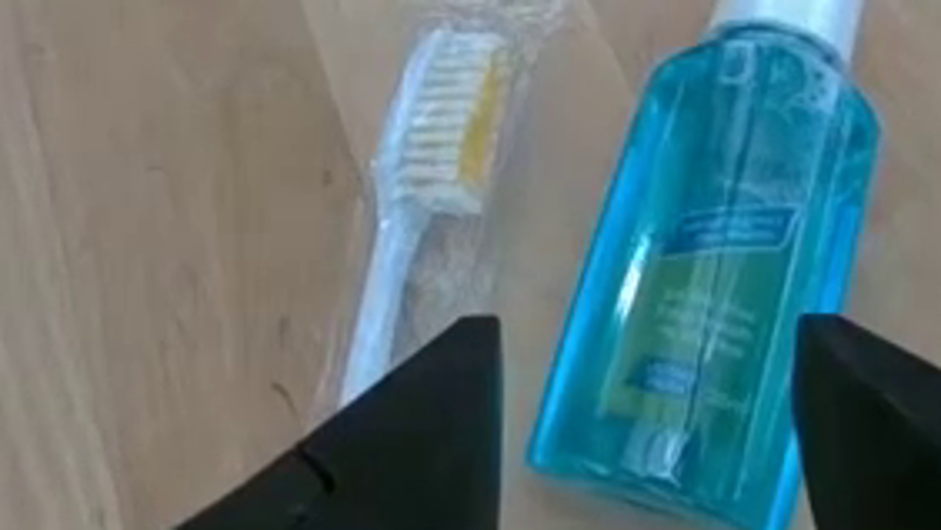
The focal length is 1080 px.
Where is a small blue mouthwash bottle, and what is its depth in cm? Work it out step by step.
Pixel: (695, 275)
Opposite edges: (611, 182), (855, 252)
Size in pixels = sqrt((855 - 611)^2 + (252 - 182)^2) = 254 px
Physical size: about 3.5 cm
Distance from the camera = focal length * physical size / size in pixels = 1080 * 3.5 / 254 = 14.9 cm
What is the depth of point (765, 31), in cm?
15.8
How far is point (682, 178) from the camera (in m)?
0.15
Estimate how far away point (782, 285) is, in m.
0.14
